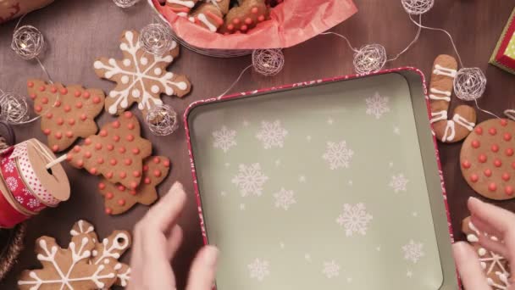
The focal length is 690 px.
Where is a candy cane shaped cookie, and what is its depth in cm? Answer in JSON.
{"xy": [444, 102], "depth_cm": 70.8}
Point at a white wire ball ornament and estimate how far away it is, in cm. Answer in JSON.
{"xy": [157, 39], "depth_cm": 71.0}
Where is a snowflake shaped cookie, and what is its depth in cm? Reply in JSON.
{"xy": [140, 76], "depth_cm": 71.7}
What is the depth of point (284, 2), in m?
0.686
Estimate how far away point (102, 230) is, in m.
0.716
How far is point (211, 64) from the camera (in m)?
0.720
